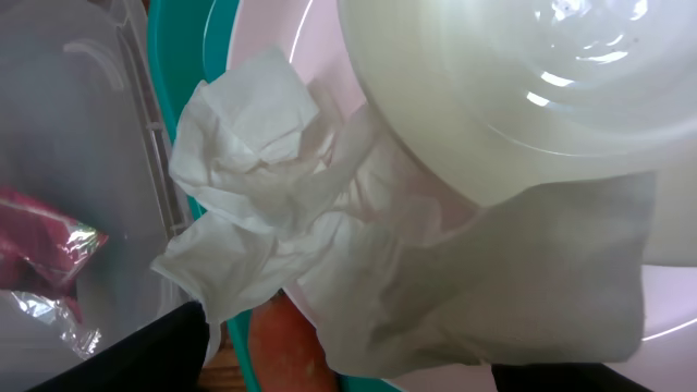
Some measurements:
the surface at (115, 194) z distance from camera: 177 millimeters
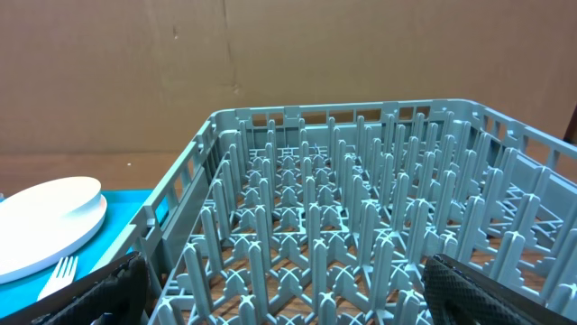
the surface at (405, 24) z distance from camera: 516 millimeters
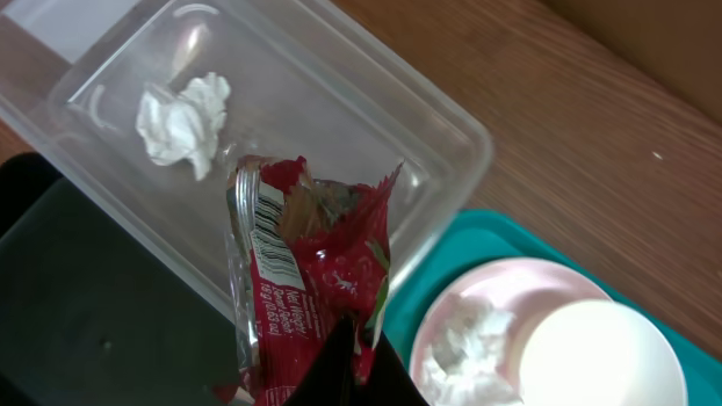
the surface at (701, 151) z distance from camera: 350 millimeters
